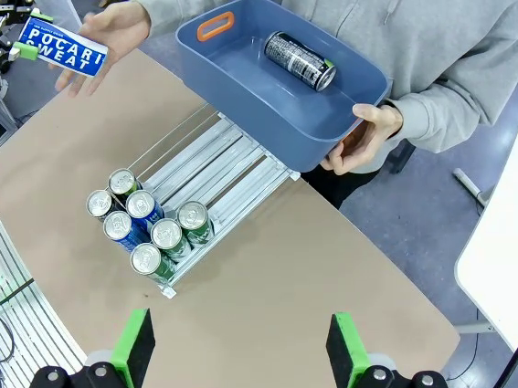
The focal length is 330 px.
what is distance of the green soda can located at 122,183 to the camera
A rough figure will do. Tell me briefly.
Looks like 23 inches.

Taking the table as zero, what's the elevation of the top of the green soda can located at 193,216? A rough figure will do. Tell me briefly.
It reaches 6 inches.

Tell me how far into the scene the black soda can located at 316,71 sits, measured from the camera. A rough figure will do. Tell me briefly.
It's 18 inches away.

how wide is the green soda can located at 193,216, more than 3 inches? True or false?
False.

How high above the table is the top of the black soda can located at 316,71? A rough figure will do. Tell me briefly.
Its top is 11 inches up.

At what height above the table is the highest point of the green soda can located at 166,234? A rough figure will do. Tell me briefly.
It reaches 6 inches.

